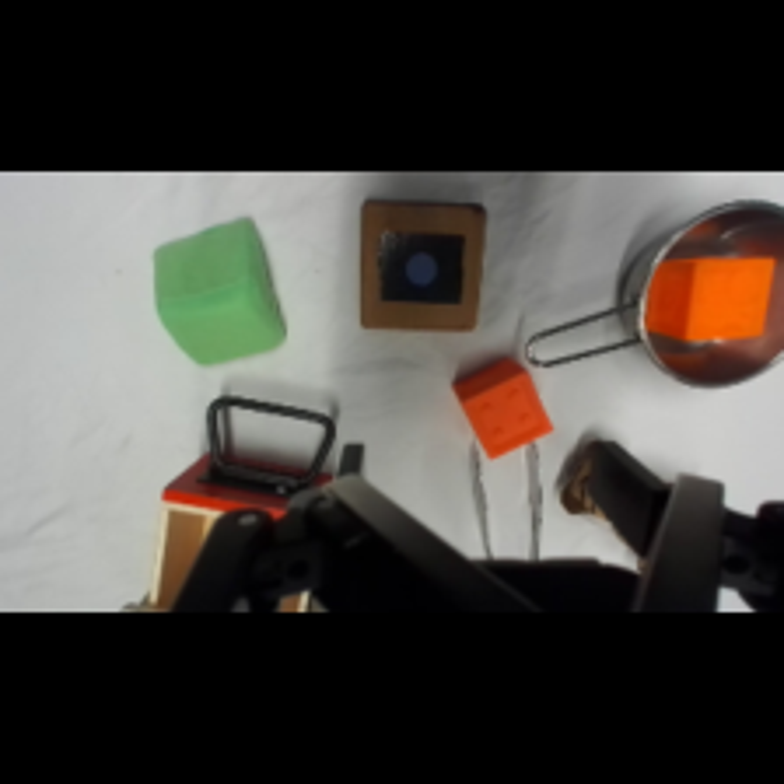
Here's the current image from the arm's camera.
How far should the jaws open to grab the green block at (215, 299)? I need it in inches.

About 3.1in, judging by the image.

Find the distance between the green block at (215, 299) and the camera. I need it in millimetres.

Roughly 309mm from the viewpoint.

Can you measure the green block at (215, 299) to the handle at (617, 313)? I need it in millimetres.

Roughly 316mm in a straight line.

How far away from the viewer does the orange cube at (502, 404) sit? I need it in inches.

It's roughly 13.1in from the lens.

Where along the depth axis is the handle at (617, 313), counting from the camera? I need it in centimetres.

The depth is 34.7cm.

